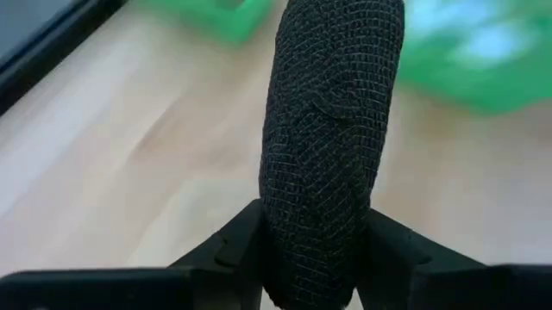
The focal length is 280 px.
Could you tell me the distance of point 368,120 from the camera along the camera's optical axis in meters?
0.083

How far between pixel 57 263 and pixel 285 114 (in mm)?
200

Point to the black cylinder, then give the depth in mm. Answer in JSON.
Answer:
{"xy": [332, 147], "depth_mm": 82}

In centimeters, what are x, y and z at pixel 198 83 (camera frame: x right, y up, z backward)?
(-7.1, 6.7, -24.8)

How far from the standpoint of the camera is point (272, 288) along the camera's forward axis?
86 millimetres

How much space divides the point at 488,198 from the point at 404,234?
20.6 centimetres

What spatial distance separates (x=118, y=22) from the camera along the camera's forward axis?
0.875ft

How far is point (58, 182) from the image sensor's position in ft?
0.681

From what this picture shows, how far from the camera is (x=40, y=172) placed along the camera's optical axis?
0.209 meters

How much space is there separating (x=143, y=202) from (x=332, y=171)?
0.173 metres

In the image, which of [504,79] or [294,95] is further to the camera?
[504,79]

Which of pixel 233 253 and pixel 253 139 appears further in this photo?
pixel 253 139

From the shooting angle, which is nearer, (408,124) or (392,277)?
(392,277)

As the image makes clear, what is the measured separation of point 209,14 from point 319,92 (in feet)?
0.744

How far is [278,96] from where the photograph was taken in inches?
3.64

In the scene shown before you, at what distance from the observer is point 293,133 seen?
0.085 m

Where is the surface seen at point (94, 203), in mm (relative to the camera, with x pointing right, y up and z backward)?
(-135, -34, -204)

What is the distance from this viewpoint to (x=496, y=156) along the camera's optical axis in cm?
23.9
